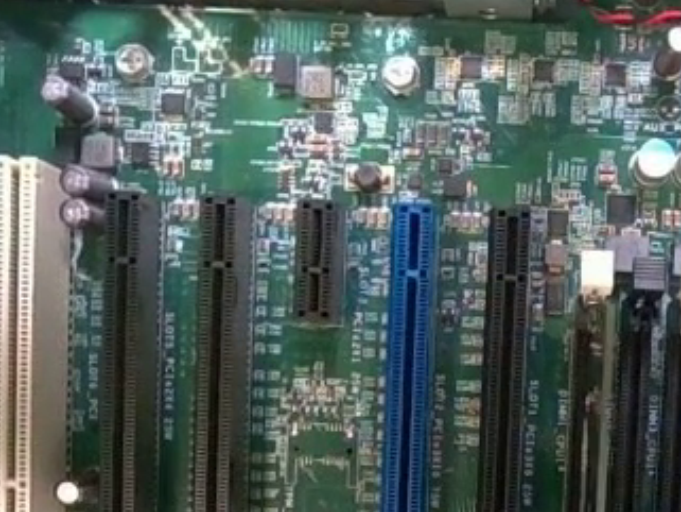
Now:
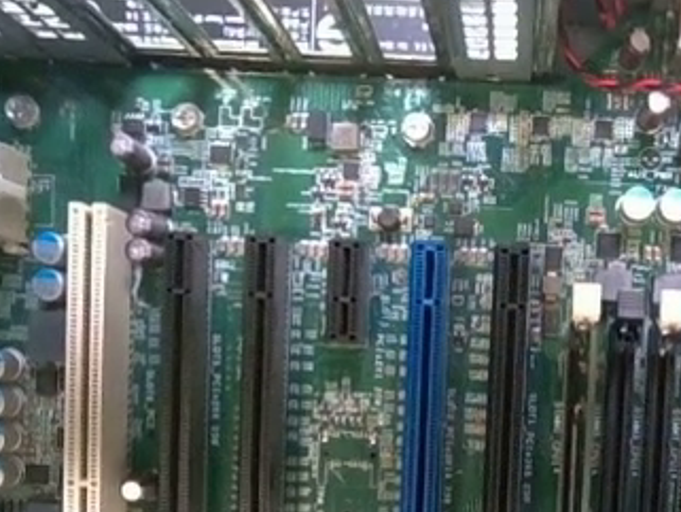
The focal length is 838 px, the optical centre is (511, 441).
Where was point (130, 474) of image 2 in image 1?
[69, 473]
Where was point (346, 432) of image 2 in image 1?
[319, 424]
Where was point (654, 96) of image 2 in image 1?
[675, 33]
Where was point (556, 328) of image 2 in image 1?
[561, 304]
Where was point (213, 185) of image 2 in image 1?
[165, 140]
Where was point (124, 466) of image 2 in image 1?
[61, 463]
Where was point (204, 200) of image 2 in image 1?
[155, 157]
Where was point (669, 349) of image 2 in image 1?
out of view
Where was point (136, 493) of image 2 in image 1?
[73, 495]
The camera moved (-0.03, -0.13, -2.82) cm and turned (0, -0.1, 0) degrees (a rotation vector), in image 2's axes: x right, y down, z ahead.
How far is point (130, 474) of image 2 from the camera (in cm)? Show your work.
Same point in image 1: (69, 473)
Lens distortion: small
Without the rotation = (69, 473) rotated by (0, 0.1, 0) degrees = (71, 473)
Parallax in x = 71 - 130 = -59 px
Pixels from centre = 71 - 511 = -440 px
Depth = (focal length * move right - pixels from centre * move ahead) / parallax = (838 * (-0.03) - (-440) * (-2.82)) / (-59) = (-25.14 - 1240.8) / (-59) = -1265.94 / (-59) = 21.5 cm
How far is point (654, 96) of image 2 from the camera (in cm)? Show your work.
Same point in image 1: (675, 33)
Lens distortion: small
Without the rotation = (675, 33) rotated by (0, 0.1, 0) degrees = (677, 33)
Parallax in y = 33 - 96 = -63 px
Pixels from centre = 33 - 441 = -408 px
Depth = (focal length * move down - pixels from centre * move ahead) / parallax = (838 * (-0.13) - (-408) * (-2.82)) / (-63) = (-108.94 - 1150.56) / (-63) = -1259.5 / (-63) = 20.0 cm
